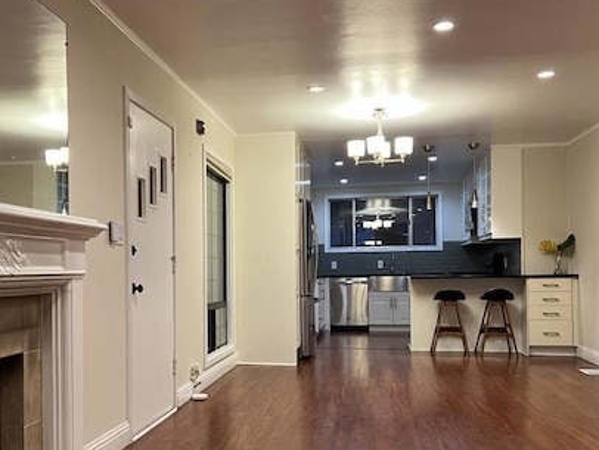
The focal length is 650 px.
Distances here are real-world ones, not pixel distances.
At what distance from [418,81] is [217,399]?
2790 mm

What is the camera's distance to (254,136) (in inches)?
262

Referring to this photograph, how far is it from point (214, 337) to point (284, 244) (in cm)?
120

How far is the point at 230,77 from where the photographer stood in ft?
15.4

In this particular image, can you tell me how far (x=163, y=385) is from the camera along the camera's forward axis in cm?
419

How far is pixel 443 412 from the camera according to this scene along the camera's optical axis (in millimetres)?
4450

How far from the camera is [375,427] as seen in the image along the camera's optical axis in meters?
4.02

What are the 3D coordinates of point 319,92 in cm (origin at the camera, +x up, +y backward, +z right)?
(102, -517, 14)

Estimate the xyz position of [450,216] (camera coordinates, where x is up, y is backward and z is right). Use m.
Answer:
(0.13, -11.13, 2.48)

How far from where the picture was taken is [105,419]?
10.6 feet

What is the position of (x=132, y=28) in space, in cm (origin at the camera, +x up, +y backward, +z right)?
(110, -369, -95)

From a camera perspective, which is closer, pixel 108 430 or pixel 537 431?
pixel 108 430

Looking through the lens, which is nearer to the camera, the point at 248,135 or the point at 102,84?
the point at 102,84

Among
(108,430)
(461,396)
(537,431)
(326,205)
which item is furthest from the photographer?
(326,205)

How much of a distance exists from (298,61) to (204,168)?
142 cm

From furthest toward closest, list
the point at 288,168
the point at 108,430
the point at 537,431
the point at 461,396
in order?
the point at 288,168, the point at 461,396, the point at 537,431, the point at 108,430

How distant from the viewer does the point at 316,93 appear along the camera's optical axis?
5211 mm

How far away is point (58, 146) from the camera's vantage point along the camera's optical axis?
278cm

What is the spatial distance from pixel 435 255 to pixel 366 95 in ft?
20.5

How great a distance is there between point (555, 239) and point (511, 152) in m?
1.10

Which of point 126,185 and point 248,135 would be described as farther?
point 248,135

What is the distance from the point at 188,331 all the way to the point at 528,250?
4.50 m

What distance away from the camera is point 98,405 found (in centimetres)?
315
